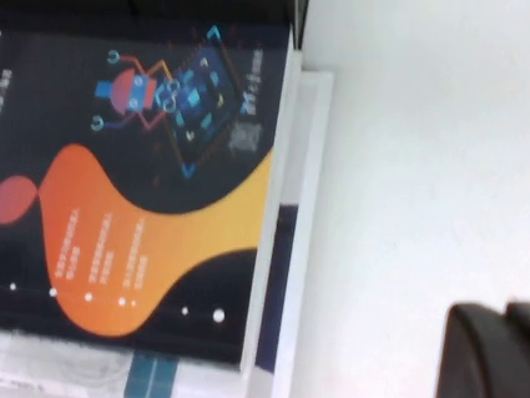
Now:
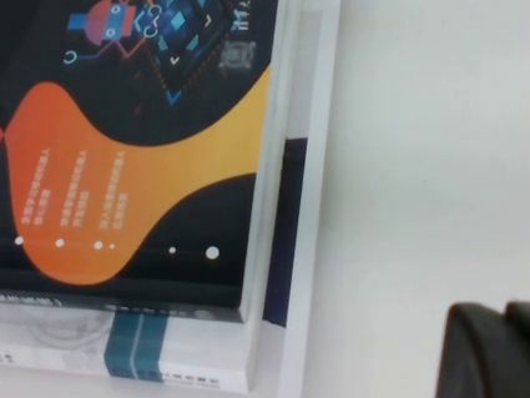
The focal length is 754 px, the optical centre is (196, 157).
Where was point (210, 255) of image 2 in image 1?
[216, 317]
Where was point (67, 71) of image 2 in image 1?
[95, 136]
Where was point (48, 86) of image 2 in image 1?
[77, 149]
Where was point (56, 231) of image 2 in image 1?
[85, 286]
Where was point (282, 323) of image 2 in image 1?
[271, 370]
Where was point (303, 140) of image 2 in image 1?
[294, 207]
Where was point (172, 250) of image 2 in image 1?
[185, 310]
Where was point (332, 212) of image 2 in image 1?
[314, 268]
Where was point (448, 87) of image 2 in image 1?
[418, 161]
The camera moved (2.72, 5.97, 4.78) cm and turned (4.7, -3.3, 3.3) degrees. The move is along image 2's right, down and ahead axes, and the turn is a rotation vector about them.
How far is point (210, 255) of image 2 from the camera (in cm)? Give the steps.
Match in image 1: (216, 317)
Lens distortion: small
Corrected for the turn = (216, 317) rotated by (-4.7, 3.3, -3.3) degrees = (272, 381)
Shift in y = 381 − 255 = 126 px
Pixels from centre = 381 − 157 = 224 px
Depth = (focal length × move down − pixels from centre × move ahead) / shift = (754 × 5.97 − 224 × 4.78) / 126 = (4501.38 − 1070.72) / 126 = 3430.66 / 126 = 27.2 cm
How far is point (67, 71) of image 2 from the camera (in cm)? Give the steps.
Match in image 1: (95, 136)
Lens distortion: small
Corrected for the turn = (95, 136) rotated by (-4.7, 3.3, -3.3) degrees = (140, 202)
Shift in y = 202 − 71 = 131 px
Pixels from centre = 202 − 157 = 45 px
Depth = (focal length × move down − pixels from centre × move ahead) / shift = (754 × 5.97 − 45 × 4.78) / 131 = (4501.38 − 215.1) / 131 = 4286.28 / 131 = 32.7 cm
